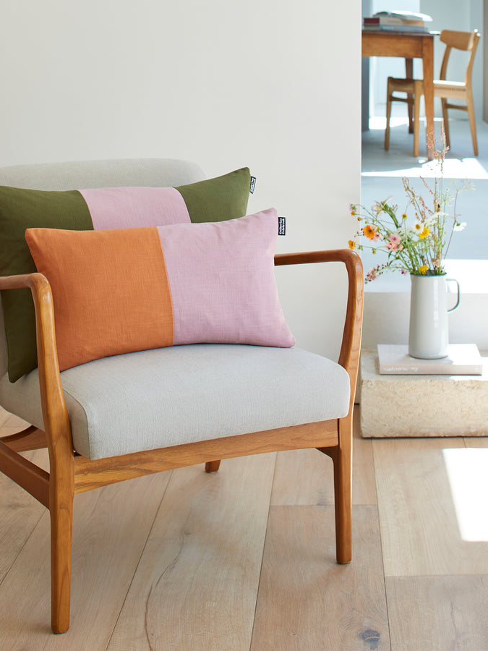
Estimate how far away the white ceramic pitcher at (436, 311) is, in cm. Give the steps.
Endpoints: (435, 275), (433, 359)
True span ≈ 24.4 cm
Apparent span = √((435 - 433)² + (359 - 275)²) = 84 px
Focal length ≈ 810 px
Depth = focal length × true span / apparent span = 810 × 24.4 / 84 = 235.3 cm
